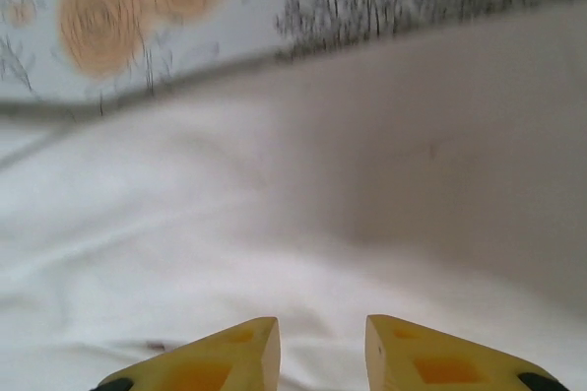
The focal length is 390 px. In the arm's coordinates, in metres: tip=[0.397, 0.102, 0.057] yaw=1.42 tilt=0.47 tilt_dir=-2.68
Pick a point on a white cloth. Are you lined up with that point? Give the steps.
White cloth: at (434, 179)
Spot straight below the gripper: (356, 281)
Gap right in the picture ≈ 0.026 m
Gap up in the picture ≈ 0.036 m
Picture right, in the arm's axes = (cos(yaw), sin(yaw)) = (cos(1.42), sin(1.42)) = (0.150, 0.989)
Picture up, in the arm's axes = (-sin(yaw), cos(yaw)) = (-0.989, 0.150)
Move = gap right · picture right + gap up · picture up = 0.026 · (0.150, 0.989) + 0.036 · (-0.989, 0.150) = (-0.032, 0.031) m
Goal = tip + move = (0.397, 0.102) + (-0.032, 0.031) = (0.365, 0.133) m
Length of the move = √((-0.032)² + 0.031²) = 0.045 m
Lined up (within 0.02 m)? 0.045 ≥ 0.02, so no
